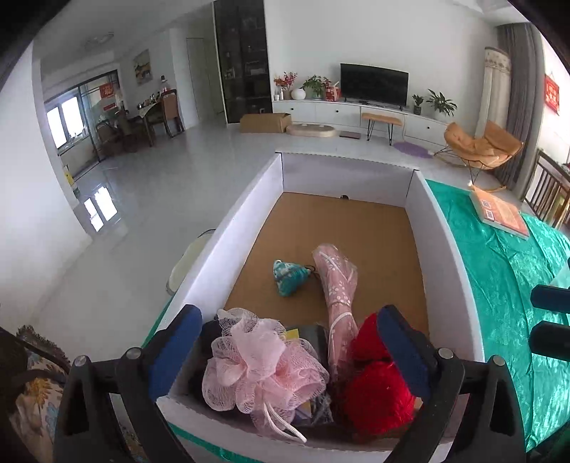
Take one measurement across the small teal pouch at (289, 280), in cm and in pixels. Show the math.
Physical size: about 4.7 cm
Endpoints: (286, 296), (293, 263)
Size in the image = sqrt((293 - 286)^2 + (296 - 263)^2) = 34 px
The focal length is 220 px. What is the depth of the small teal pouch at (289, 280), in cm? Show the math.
Distance from the camera = focal length * physical size / size in the image = 220 * 4.7 / 34 = 30.4 cm
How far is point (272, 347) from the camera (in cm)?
15.6
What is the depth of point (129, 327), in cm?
92.3
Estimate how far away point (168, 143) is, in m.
2.956
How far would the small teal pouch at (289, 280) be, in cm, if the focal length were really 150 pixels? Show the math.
Distance from the camera = focal length * physical size / size in the image = 150 * 4.7 / 34 = 20.7 cm
